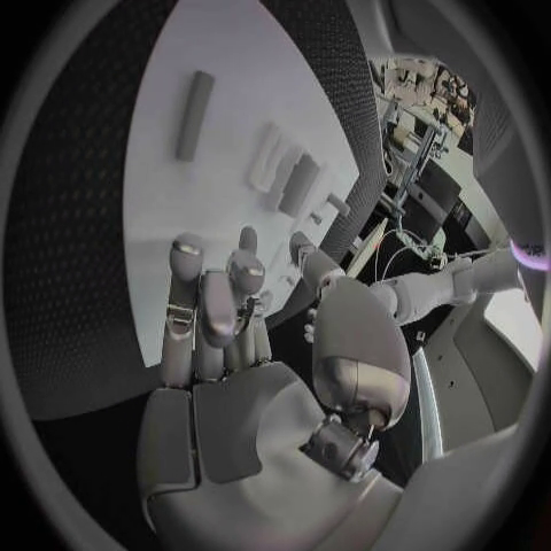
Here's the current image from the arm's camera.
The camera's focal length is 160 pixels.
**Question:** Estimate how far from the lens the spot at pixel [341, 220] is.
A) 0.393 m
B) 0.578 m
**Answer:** A)

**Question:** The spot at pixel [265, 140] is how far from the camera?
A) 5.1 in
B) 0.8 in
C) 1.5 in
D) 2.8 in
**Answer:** A)

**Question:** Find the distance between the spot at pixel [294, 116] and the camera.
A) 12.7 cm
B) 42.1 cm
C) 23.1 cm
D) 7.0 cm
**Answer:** A)

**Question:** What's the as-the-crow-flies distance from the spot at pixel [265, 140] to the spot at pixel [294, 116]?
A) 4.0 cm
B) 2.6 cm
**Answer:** A)

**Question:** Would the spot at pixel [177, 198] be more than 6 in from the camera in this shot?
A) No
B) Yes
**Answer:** A)

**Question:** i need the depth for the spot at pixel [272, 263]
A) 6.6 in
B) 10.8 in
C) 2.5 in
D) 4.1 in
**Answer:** B)

